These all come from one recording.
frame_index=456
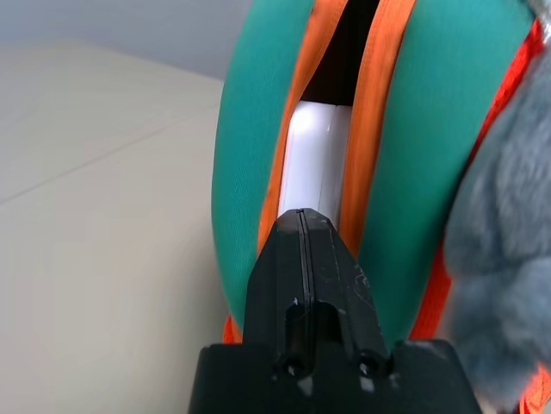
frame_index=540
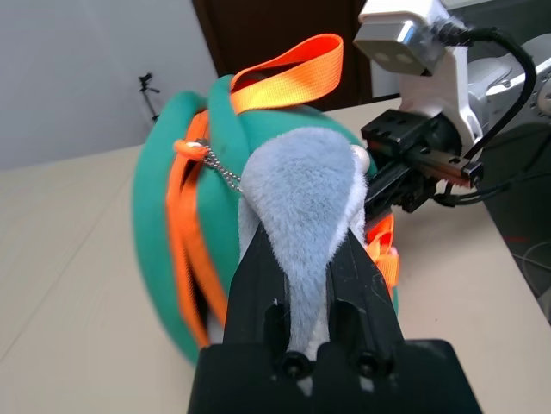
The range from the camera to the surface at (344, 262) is 9 centimeters.
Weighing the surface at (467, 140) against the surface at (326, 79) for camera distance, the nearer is the surface at (326, 79).
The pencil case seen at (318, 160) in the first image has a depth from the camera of 12 centimeters.
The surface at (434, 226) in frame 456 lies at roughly 11 centimeters from the camera.
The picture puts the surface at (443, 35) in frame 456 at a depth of 11 centimeters.
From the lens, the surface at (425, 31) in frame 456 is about 11 centimeters away.
